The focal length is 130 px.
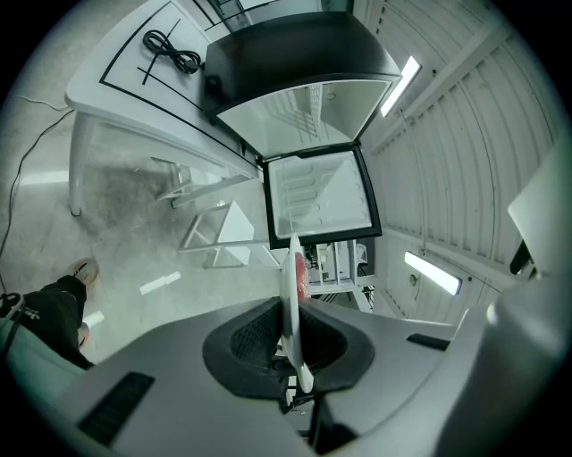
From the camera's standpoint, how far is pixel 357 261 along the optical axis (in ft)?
10.06

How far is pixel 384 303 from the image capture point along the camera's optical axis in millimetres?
2903

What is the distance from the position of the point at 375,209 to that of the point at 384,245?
3.66 meters

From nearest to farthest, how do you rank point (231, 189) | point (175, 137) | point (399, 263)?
point (175, 137) < point (231, 189) < point (399, 263)

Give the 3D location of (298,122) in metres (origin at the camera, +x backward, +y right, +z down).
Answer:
(-0.532, 0.067, -0.505)

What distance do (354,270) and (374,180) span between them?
2393 millimetres

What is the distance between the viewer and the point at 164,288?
72.7 centimetres

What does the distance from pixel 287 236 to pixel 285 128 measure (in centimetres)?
50.5

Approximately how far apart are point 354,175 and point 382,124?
3.15 metres

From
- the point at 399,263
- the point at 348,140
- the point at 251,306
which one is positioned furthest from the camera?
the point at 399,263

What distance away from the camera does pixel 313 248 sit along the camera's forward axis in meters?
3.41

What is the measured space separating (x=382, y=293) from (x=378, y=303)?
358mm

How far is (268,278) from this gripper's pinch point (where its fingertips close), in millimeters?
2587

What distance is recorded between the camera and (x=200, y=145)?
27.6cm

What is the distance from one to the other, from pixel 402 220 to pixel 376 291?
2.22m

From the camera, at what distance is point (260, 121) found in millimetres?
549

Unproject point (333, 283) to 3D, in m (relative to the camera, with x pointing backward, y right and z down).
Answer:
(-3.317, 1.294, 1.388)

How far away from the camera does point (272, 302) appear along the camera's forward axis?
0.318 ft

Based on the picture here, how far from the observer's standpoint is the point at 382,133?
2158 mm

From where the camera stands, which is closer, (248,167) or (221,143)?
(221,143)

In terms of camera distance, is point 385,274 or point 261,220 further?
point 385,274

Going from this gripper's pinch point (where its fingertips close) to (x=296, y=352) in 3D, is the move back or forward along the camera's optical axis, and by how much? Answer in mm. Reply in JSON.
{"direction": "back", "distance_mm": 34}

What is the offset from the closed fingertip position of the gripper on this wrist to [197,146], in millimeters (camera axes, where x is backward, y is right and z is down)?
(-160, -222, -261)

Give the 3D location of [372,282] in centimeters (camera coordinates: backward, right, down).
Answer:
(-339.8, 254.3, 150.7)

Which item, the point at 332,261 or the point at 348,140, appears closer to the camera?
the point at 348,140

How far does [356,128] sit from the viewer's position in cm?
42.6

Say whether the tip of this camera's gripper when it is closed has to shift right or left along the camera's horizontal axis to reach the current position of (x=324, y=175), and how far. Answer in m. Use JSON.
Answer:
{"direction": "right", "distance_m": 0.165}
